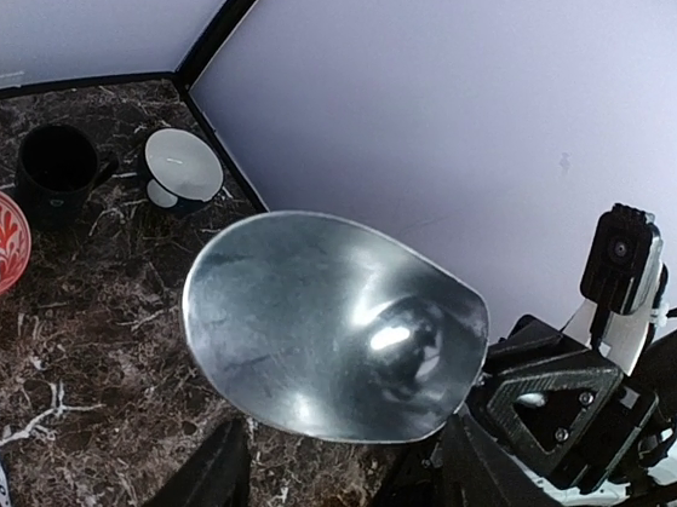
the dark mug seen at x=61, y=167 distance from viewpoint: 39 cm
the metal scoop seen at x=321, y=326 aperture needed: 6 cm
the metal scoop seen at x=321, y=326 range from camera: 11 cm
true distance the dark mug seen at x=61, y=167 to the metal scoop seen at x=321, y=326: 42 cm
